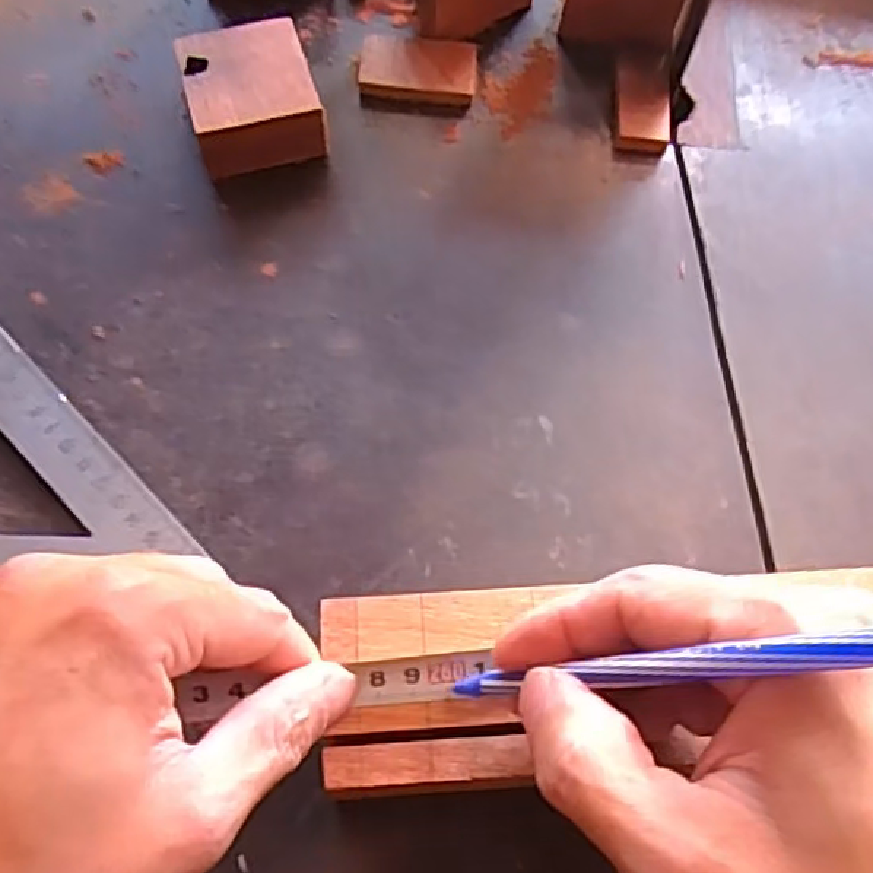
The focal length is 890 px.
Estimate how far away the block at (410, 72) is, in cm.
43.3
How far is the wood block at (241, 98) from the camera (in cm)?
40.1
